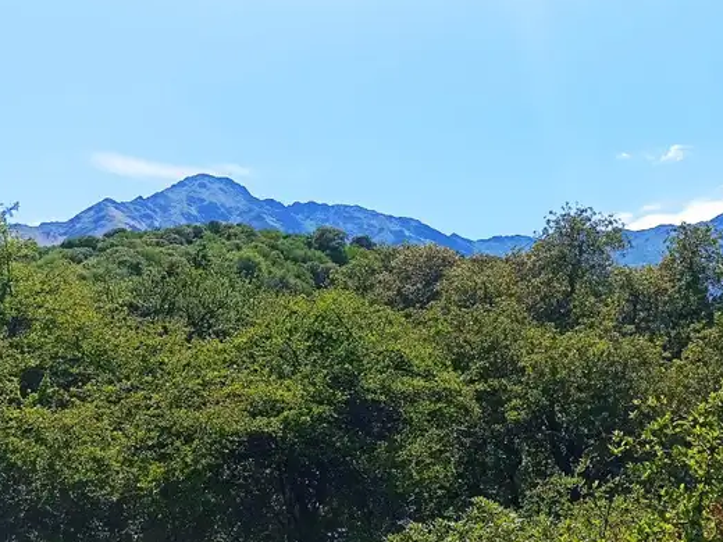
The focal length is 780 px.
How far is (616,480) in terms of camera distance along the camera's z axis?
14.6m

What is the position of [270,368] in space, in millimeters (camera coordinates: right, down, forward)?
(-2031, 2271, 18260)

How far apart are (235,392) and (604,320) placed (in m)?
12.3

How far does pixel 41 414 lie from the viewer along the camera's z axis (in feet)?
48.4

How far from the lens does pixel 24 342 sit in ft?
63.4

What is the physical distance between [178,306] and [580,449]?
61.9 ft

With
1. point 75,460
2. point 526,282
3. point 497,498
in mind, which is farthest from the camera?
point 526,282

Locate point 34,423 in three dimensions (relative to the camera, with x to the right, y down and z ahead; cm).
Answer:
(-572, 270, 1449)

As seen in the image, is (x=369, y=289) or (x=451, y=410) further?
(x=369, y=289)

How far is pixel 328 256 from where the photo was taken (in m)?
75.9

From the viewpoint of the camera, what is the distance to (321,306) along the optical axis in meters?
19.0

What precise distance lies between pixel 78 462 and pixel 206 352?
5.97 meters

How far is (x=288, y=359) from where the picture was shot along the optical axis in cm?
1828

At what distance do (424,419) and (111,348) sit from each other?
845 centimetres

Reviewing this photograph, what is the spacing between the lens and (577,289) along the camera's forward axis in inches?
1257

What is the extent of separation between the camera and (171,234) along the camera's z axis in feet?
257

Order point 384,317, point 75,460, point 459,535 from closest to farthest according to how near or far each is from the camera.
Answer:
point 459,535
point 75,460
point 384,317

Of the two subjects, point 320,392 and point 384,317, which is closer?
point 320,392

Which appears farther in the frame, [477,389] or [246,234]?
[246,234]

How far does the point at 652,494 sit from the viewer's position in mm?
7067

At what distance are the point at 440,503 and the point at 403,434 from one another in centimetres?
163

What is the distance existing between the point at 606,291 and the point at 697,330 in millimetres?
6703

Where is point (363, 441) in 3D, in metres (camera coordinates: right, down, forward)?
(0.10, 3.61, 16.55)
